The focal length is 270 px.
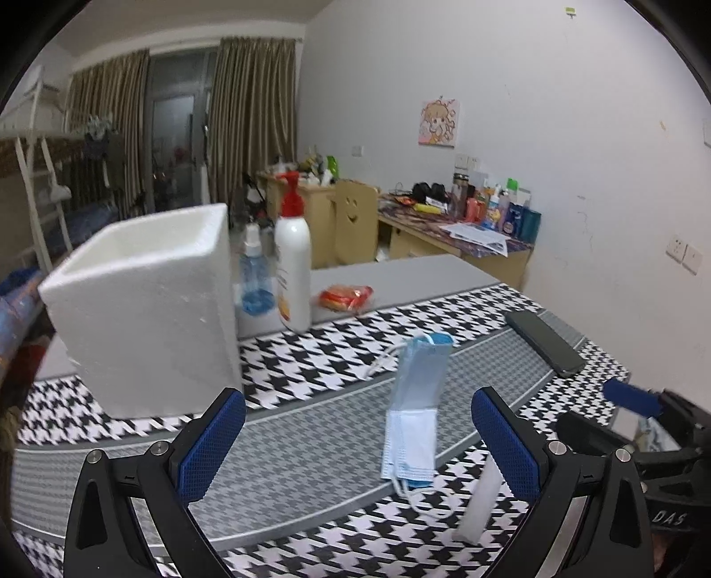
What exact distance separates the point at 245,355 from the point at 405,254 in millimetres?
813

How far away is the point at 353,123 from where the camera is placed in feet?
6.480

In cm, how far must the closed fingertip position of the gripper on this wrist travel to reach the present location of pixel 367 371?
17.7

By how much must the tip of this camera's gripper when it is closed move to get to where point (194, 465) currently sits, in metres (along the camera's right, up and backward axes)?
(-0.049, -0.012, 0.068)

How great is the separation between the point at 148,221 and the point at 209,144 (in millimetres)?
3474

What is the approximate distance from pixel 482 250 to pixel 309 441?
0.767 m

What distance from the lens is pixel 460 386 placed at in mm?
293

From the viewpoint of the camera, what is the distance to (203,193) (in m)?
2.976

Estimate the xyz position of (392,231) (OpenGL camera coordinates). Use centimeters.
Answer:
(13.8, 30.7, -104.6)

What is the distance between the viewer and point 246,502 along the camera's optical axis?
16.2 cm

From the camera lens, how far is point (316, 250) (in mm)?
1875

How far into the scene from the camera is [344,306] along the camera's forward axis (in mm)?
394

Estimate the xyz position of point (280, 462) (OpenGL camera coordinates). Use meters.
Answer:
(-0.065, -0.129, -0.199)

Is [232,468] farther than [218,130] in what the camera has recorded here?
No

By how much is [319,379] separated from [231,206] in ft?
11.420

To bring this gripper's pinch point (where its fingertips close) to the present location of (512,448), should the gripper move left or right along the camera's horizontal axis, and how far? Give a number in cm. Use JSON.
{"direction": "right", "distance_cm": 5.1}

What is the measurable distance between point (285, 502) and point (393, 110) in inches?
82.54

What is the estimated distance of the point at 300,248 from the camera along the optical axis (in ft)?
0.971

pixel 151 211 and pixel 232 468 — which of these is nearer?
pixel 232 468

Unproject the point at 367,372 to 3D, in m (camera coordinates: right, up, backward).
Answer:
(0.011, -0.071, -0.304)

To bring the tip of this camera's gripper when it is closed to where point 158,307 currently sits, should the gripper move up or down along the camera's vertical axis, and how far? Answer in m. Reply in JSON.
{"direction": "up", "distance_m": 0.036}

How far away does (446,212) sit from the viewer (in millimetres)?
1213

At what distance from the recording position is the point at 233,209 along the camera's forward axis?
3009 millimetres

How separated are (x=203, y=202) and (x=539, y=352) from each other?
386.4 cm

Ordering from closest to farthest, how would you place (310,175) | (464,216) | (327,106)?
(464,216)
(310,175)
(327,106)

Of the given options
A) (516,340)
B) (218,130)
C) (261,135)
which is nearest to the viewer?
(516,340)

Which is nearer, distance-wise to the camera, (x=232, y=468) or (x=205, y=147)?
(x=232, y=468)
